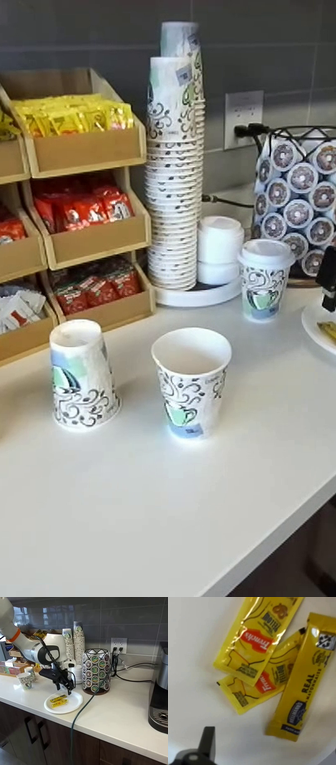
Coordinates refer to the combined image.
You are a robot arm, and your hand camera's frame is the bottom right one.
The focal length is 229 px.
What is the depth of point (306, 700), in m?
0.19
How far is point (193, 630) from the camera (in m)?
0.17
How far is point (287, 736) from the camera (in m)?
0.21
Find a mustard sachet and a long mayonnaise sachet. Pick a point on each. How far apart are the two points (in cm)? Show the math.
Mustard sachet: at (260, 637), depth ≈ 17.3 cm
Long mayonnaise sachet: at (307, 681), depth ≈ 18.7 cm
Difference in the image plane ≈ 5.1 cm
Depth difference = 18.7 − 17.3 = 1.4 cm
Distance = √(difference in the image plane² + depth difference²) = √(5.1² + 1.4²) = 5.3 cm
